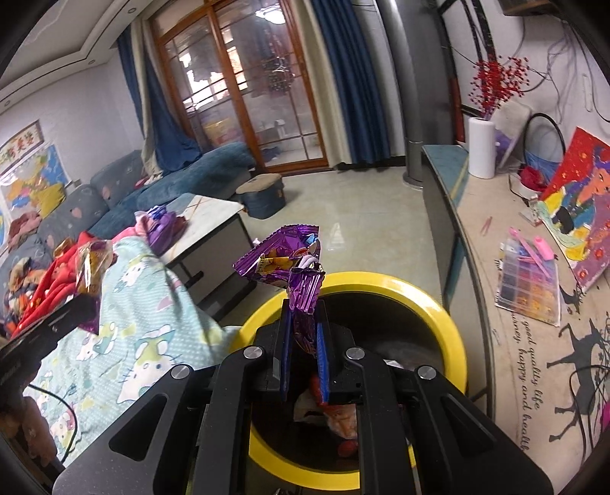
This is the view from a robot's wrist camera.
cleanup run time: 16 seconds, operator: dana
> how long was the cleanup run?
16 seconds
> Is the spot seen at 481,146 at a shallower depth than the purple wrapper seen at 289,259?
No
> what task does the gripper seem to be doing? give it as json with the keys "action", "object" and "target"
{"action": "throw away", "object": "shiny wrapper", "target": "trash bin"}
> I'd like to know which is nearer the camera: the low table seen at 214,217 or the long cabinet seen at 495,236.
The long cabinet
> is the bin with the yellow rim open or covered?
open
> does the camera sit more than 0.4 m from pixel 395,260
Yes
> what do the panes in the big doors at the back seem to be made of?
glass
